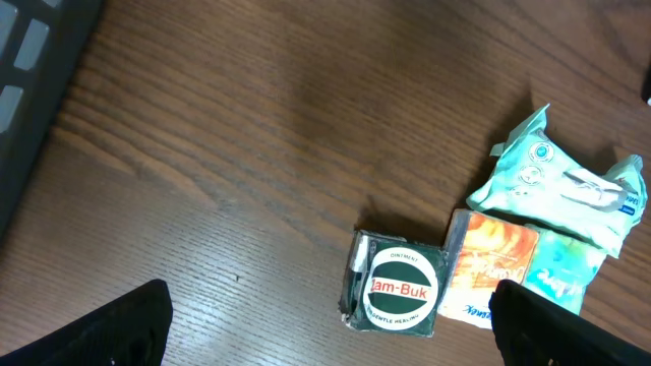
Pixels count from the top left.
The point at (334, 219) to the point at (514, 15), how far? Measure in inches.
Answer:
8 in.
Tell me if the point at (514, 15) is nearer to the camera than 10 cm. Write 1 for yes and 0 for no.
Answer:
0
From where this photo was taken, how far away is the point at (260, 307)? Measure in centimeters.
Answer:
24 cm.
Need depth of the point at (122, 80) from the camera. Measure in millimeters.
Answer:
223 mm.
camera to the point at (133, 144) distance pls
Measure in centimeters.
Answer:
23 cm.
